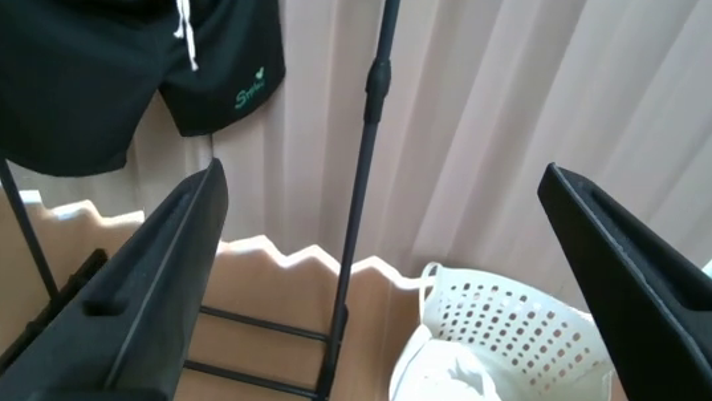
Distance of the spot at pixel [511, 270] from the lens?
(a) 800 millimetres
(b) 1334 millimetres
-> b
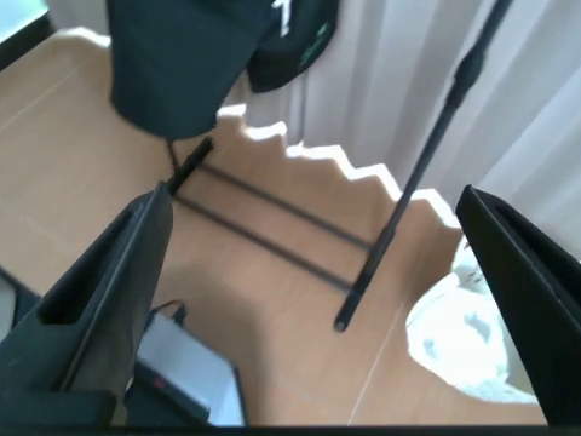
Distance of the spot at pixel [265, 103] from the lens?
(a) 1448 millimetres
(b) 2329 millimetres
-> a
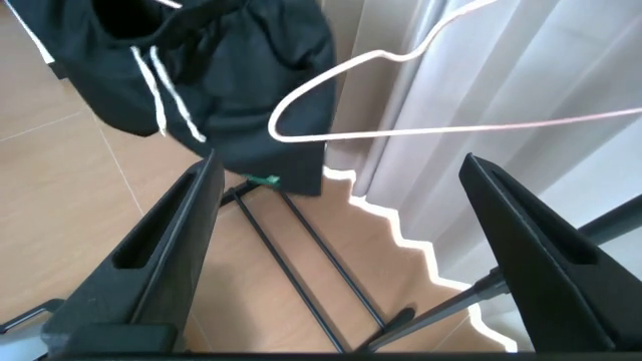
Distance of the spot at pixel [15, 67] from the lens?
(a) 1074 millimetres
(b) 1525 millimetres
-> b
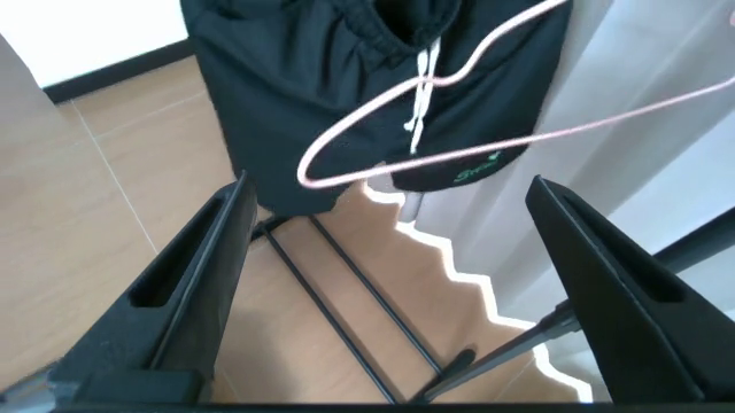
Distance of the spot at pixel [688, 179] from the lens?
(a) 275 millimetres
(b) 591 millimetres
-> b
